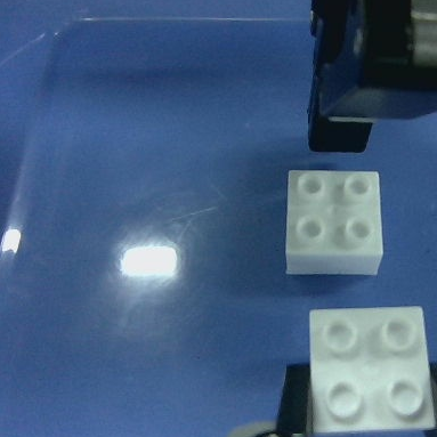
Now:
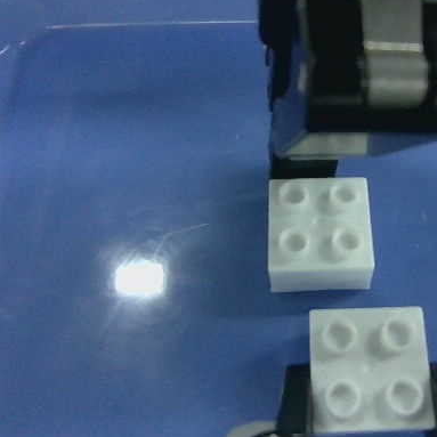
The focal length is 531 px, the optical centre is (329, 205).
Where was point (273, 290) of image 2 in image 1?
[288, 272]
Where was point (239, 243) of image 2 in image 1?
[257, 227]
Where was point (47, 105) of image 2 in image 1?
[78, 93]
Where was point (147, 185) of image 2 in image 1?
[172, 171]
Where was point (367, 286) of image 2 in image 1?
[375, 273]
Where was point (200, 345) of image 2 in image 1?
[220, 319]
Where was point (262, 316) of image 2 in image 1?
[278, 295]
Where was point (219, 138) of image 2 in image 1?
[239, 129]
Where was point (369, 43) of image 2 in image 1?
moved
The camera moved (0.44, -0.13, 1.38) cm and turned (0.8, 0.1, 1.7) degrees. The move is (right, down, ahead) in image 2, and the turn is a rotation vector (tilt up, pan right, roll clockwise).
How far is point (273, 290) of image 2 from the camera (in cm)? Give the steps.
Same point in image 1: (288, 272)
Lens distortion: small
Corrected for the turn = (288, 272) rotated by (-0.8, -0.1, -1.7) degrees = (289, 281)
Parallax in x = 289 - 273 = 16 px
Pixels from centre = 289 - 329 = -40 px
Depth = (focal length × move right - pixels from centre × move ahead) / parallax = (531 × 0.44 - (-40) × 1.38) / 16 = (233.64 - (-55.2)) / 16 = 288.84 / 16 = 18.1 cm
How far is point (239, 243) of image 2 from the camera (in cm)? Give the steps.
Same point in image 1: (257, 227)
Lens distortion: small
Corrected for the turn = (257, 227) rotated by (-0.8, -0.1, -1.7) degrees = (257, 237)
Parallax in x = 257 - 239 = 18 px
Pixels from centre = 257 - 329 = -72 px
Depth = (focal length × move right - pixels from centre × move ahead) / parallax = (531 × 0.44 - (-72) × 1.38) / 18 = (233.64 - (-99.36)) / 18 = 333 / 18 = 18.5 cm
